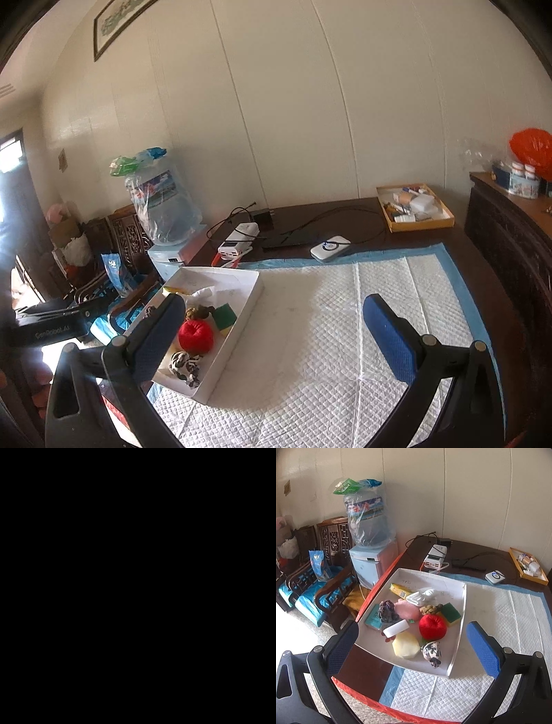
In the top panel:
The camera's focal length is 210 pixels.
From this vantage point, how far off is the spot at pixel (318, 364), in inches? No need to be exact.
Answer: Around 11 in
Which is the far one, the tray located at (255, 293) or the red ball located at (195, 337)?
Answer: The tray
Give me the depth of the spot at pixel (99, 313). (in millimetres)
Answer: Around 1016 mm
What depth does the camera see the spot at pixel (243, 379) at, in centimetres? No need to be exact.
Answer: Around 27 cm
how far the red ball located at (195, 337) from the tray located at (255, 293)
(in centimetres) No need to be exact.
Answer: Around 15 cm
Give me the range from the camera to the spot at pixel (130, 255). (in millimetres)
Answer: Around 1234 mm
